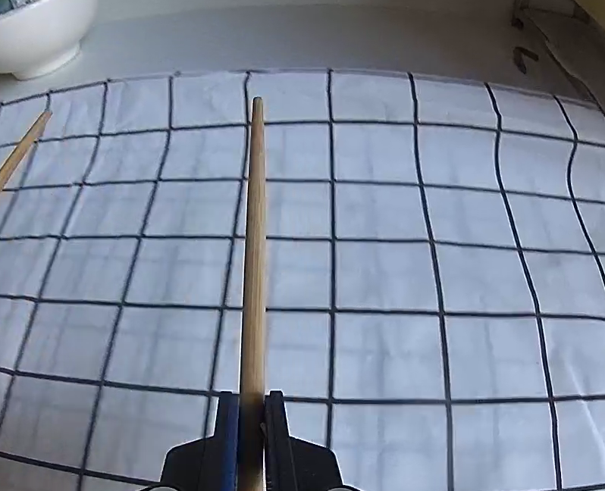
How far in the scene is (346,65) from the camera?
323mm

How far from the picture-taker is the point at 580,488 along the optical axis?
0.465 feet

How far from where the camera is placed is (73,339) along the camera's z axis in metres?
0.184

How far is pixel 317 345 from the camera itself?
18.4 centimetres

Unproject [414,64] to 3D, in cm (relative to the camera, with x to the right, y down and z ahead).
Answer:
(8.6, -13.7, 32.5)

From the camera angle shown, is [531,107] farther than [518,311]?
Yes

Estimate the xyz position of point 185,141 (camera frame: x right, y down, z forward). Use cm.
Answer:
(-6.6, -6.1, 25.9)

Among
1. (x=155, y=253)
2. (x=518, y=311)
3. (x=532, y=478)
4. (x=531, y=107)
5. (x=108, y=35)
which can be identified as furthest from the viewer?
(x=108, y=35)

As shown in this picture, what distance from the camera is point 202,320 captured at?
19.2cm

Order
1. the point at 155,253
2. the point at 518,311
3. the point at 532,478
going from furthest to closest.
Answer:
1. the point at 155,253
2. the point at 518,311
3. the point at 532,478

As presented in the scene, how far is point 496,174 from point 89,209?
0.732 feet

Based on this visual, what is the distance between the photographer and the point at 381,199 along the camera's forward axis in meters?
0.232

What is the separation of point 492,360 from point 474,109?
0.445 feet

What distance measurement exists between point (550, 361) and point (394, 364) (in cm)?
7.1

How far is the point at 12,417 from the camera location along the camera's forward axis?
160 millimetres

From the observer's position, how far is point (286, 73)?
25.6 cm

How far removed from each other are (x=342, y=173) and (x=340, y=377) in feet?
0.367

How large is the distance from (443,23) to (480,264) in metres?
0.270

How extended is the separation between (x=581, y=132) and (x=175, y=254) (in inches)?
9.08

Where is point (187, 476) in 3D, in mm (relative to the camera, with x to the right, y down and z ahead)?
(-22, 45, 80)

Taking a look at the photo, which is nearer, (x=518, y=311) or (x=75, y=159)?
(x=518, y=311)

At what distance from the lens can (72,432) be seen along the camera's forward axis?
0.520 feet

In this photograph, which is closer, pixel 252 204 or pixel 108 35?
pixel 252 204
